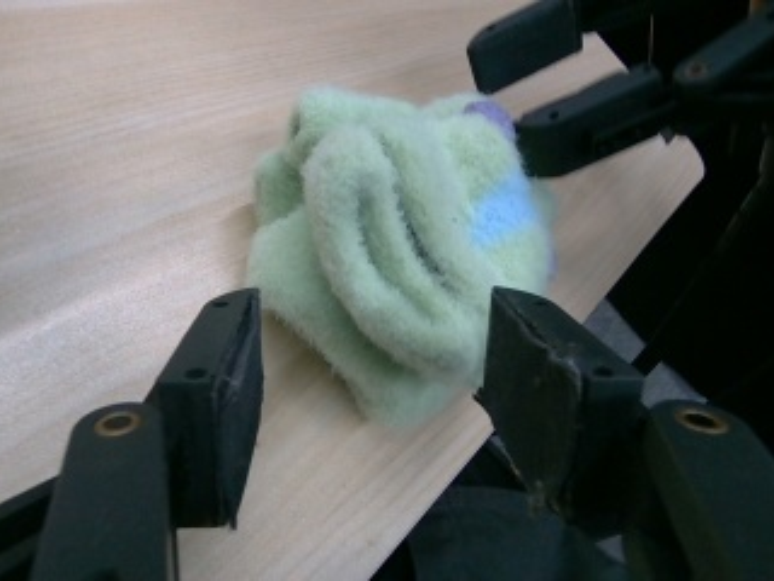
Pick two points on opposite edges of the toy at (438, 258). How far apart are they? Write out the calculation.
True span ≈ 8.6 cm
Opposite edges: (250, 252), (552, 263)
Apparent span = √((552 - 250)² + (263 - 252)²) = 302 px
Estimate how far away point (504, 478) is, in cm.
27.5
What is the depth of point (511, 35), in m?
0.187
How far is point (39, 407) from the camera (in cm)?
11.4
